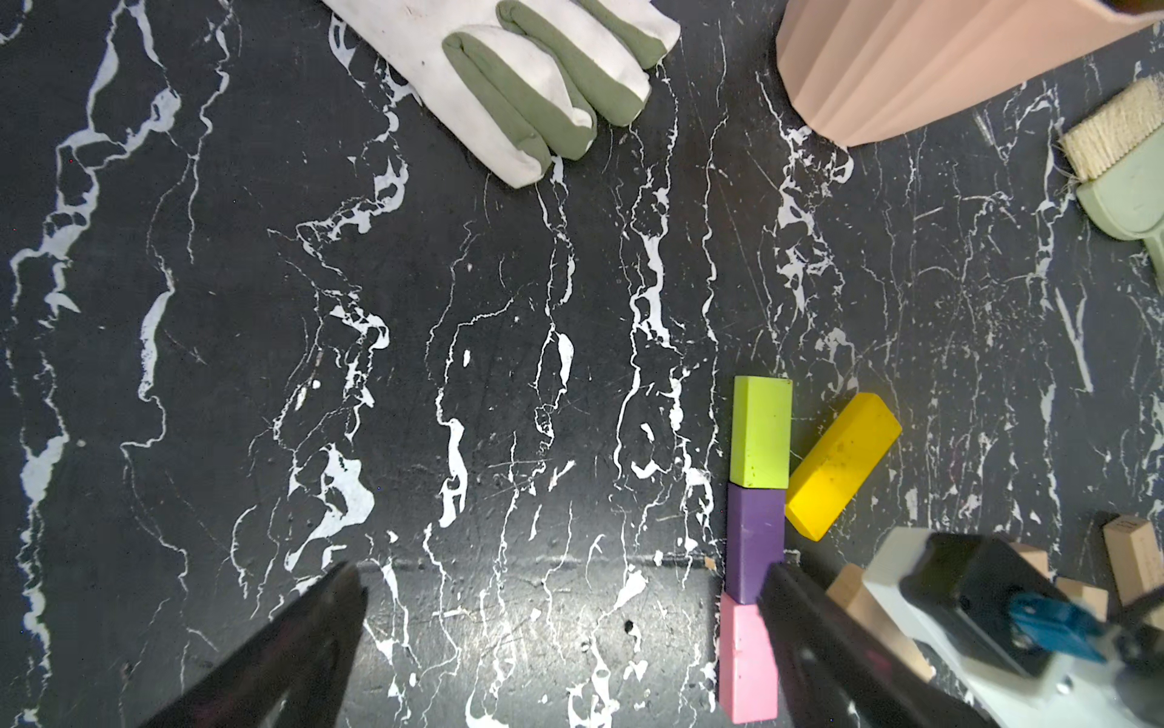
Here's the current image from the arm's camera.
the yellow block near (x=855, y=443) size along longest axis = 93 millimeters
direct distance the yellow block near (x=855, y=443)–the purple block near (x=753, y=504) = 78 millimeters
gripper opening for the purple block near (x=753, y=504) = 32 millimeters
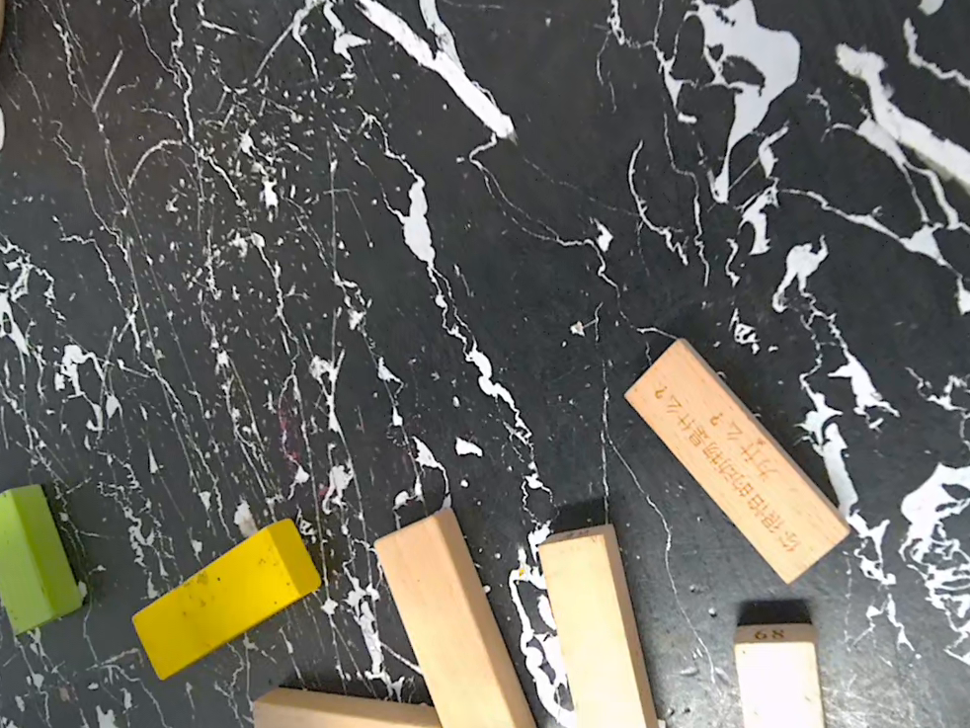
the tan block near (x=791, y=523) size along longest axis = 75 millimeters
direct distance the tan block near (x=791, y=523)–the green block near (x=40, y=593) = 337 millimeters
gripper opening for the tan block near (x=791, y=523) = 25 millimeters
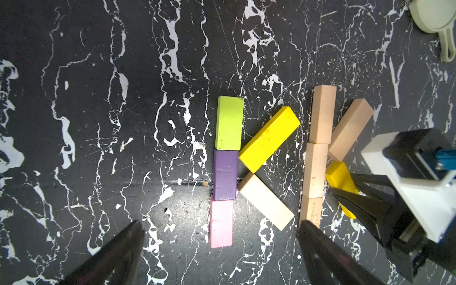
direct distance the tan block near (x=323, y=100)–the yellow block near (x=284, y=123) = 67 millimeters
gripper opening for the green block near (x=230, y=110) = 31 millimeters
